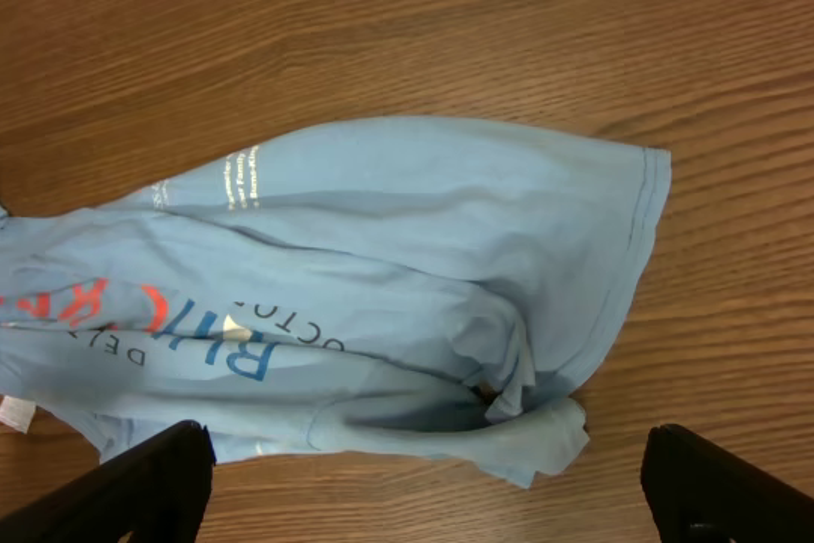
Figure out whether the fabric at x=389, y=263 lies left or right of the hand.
Left.

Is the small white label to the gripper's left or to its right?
Left.

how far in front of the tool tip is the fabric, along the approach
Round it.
~0.21 metres.

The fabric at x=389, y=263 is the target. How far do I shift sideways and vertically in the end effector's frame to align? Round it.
0.02 metres left and 0.05 metres down.

